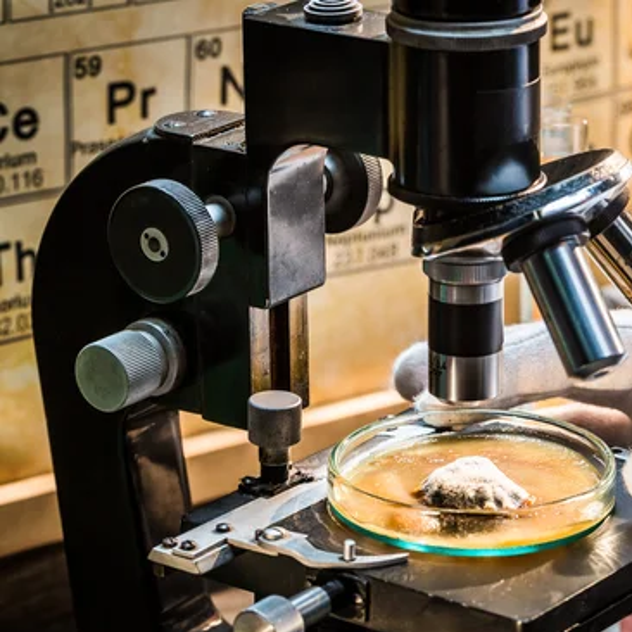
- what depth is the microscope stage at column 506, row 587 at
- about 64.9 centimeters
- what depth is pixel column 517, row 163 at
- about 64.5 centimeters
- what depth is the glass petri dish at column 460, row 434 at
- about 73.8 centimeters
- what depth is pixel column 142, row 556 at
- about 71.8 centimeters
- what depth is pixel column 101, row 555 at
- about 72.7 centimeters
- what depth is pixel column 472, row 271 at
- about 65.1 centimeters
